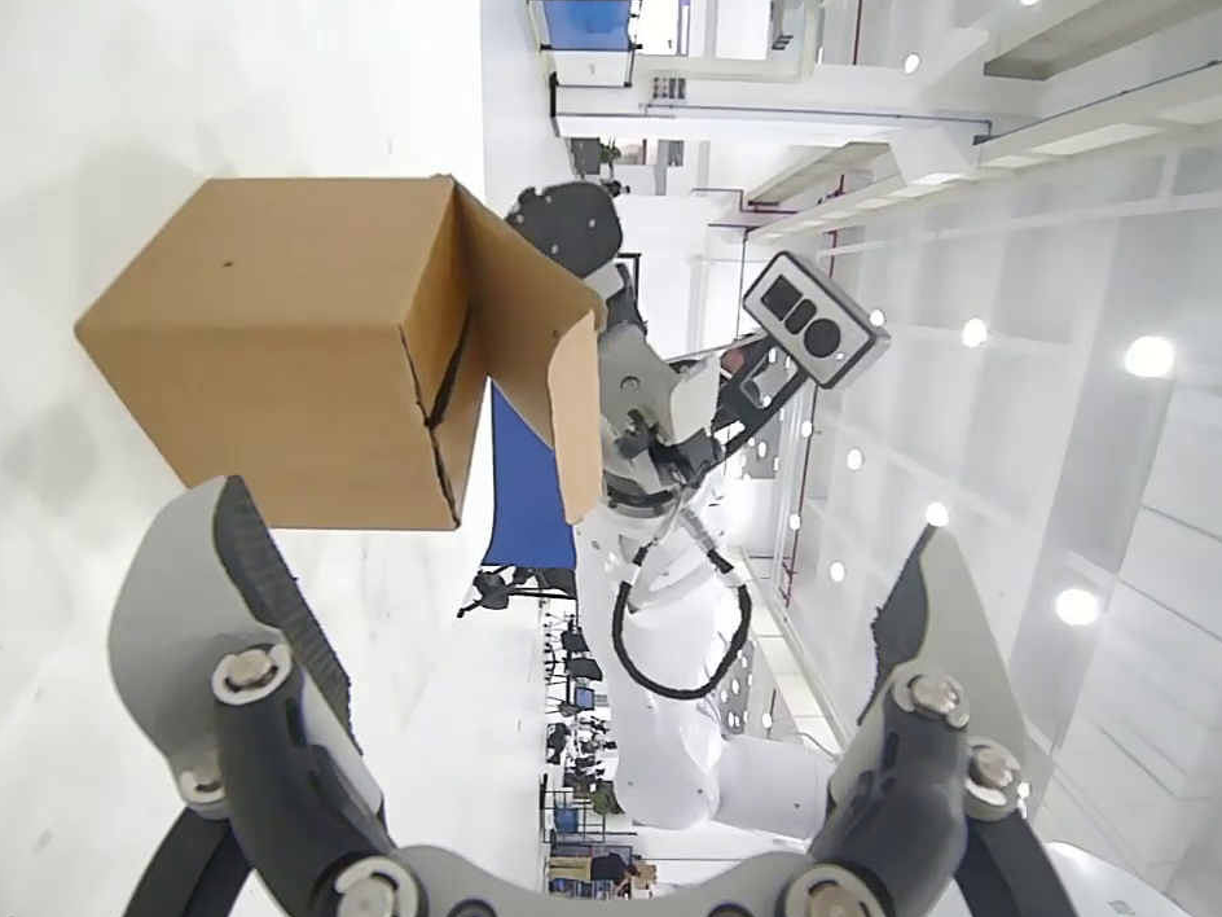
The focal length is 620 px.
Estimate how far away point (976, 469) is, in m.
4.724
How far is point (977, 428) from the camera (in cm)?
468.9
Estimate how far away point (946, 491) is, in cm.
501.9
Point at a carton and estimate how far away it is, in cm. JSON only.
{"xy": [284, 349], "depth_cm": 14.6}
